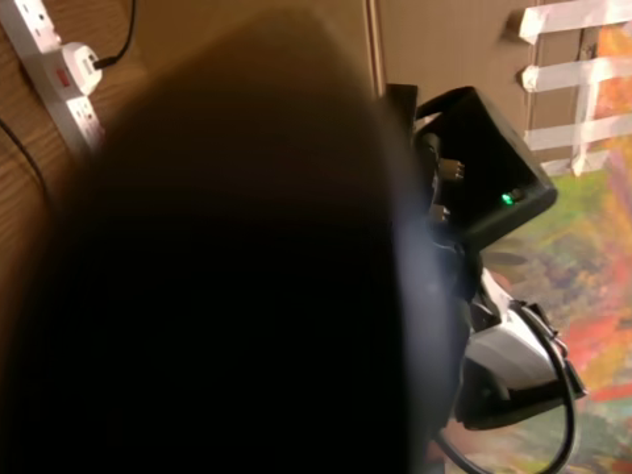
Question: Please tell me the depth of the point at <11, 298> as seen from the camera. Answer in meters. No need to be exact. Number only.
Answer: 0.32

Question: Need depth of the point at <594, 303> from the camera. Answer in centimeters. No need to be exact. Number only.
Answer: 132

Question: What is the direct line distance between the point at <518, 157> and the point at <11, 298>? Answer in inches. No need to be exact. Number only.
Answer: 15

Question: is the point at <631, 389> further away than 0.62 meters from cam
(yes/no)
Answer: Yes

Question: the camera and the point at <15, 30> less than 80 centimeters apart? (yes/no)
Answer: Yes

